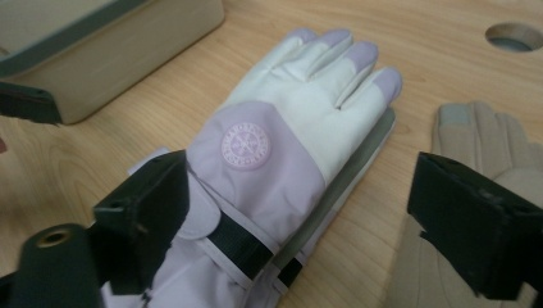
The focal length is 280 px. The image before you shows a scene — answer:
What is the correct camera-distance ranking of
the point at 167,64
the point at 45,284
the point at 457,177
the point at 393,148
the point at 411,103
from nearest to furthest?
the point at 45,284 < the point at 457,177 < the point at 393,148 < the point at 411,103 < the point at 167,64

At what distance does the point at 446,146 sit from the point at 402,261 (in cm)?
9.5

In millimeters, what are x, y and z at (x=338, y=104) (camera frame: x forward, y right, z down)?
(181, 44, -33)

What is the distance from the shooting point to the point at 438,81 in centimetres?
25.9

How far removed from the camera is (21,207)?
24.9 centimetres

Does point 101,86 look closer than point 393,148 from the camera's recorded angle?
No

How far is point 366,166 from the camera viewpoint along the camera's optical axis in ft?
0.68

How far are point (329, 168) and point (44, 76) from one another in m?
0.27

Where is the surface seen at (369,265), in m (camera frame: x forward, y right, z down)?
(0.180, 0.065, 0.072)

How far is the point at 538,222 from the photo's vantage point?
6.1 centimetres

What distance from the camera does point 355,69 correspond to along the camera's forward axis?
0.19 metres

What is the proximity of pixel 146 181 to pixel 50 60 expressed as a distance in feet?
0.85

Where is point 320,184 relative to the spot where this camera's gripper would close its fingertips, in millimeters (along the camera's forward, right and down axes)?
(49, 20, 9)

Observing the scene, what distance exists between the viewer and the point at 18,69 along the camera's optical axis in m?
0.23

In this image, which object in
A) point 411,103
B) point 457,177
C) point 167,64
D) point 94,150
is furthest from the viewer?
point 167,64

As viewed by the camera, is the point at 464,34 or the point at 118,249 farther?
the point at 464,34

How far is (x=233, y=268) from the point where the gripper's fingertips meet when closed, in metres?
0.06

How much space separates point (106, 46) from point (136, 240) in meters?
0.28

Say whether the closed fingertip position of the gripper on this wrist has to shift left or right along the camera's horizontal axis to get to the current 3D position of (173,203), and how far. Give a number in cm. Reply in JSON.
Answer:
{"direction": "left", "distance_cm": 3.8}

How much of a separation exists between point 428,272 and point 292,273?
85 mm

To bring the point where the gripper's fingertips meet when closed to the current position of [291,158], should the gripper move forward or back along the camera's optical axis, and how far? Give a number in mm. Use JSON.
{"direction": "forward", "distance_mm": 52}

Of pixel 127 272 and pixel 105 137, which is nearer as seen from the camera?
pixel 127 272

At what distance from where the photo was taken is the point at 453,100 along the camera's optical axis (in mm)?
244

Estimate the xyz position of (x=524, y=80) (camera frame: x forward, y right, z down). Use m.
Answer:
(0.245, 0.226, -0.066)

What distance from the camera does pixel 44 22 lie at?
1.208 ft

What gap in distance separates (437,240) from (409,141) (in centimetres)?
16.2

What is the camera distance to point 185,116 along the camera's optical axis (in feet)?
0.93
